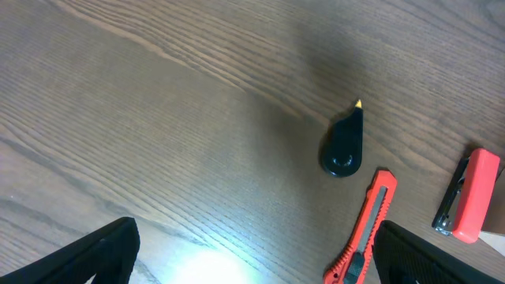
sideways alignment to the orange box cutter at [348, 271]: 102 millimetres right.
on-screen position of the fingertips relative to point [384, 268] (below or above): Above.
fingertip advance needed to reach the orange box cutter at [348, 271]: 114 millimetres.
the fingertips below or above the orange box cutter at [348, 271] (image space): Above.
